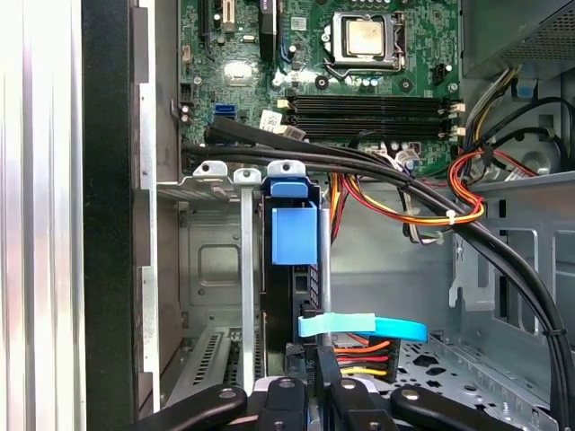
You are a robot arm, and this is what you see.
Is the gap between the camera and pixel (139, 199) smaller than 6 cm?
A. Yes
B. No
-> B. No
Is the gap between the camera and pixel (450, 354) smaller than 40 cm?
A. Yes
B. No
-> A. Yes
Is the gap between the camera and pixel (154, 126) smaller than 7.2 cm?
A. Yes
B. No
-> B. No
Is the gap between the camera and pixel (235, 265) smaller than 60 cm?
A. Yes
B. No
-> A. Yes
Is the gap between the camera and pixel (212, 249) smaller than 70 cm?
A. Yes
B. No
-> A. Yes
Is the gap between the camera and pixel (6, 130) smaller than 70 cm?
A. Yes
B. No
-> A. Yes
